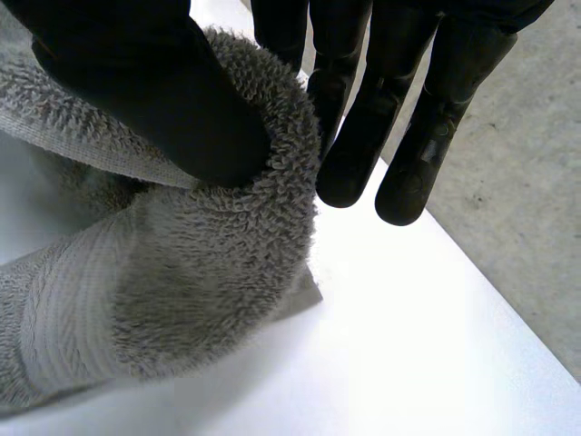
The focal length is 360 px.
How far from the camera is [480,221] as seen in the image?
0.587 metres

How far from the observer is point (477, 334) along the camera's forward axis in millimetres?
473

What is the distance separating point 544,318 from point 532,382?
0.129 metres

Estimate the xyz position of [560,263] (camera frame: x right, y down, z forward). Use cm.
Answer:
(40.7, 7.3, 52.7)

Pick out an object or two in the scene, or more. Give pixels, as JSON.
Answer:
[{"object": "towel", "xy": [173, 282]}]

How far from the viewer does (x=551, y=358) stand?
53.2 centimetres

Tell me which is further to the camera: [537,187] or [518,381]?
[537,187]

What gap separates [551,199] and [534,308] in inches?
6.85

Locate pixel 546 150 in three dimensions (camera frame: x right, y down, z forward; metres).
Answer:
(0.378, -0.094, 0.515)

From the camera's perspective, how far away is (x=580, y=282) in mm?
515

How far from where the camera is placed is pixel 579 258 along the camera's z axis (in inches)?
20.11

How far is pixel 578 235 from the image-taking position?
0.507 m

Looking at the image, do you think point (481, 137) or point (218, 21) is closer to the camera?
point (481, 137)

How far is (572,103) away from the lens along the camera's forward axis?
1.602ft

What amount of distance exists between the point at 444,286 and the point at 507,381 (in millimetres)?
134

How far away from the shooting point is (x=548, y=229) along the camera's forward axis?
0.529 m

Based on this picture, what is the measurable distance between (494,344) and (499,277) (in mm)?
143

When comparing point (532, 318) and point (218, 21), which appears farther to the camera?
point (218, 21)
